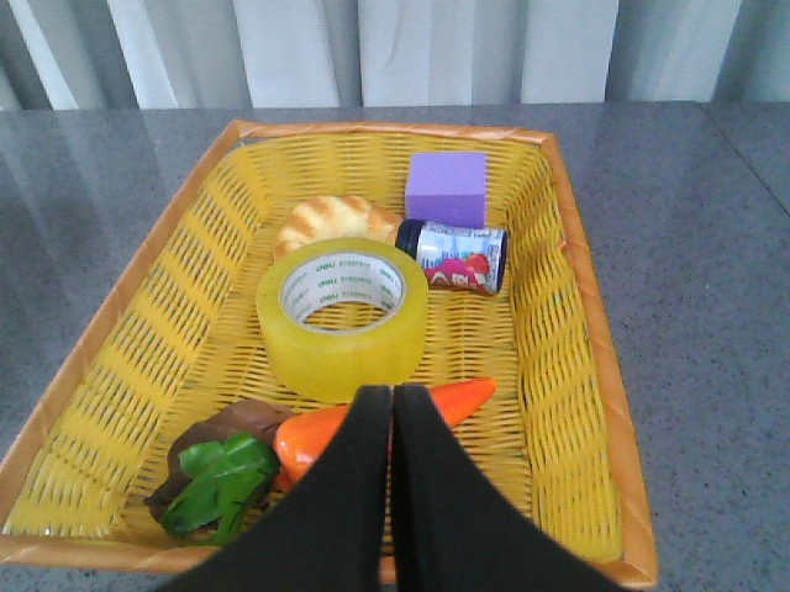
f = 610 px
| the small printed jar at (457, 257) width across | 4.4 cm. |
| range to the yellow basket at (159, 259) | 39.3 cm. |
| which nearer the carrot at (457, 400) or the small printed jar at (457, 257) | The carrot. |
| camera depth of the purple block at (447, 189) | 44.7 cm. |
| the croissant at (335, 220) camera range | 46.5 cm. |
